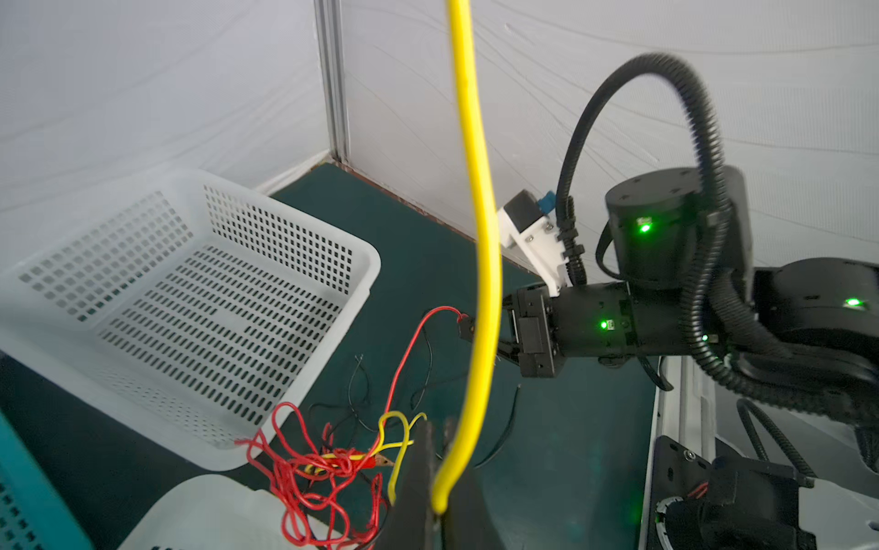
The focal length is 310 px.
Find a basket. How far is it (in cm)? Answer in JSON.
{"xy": [184, 314], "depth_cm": 42.1}
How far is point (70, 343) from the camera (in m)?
0.34
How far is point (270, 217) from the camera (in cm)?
43.8
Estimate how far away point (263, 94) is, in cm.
51.7
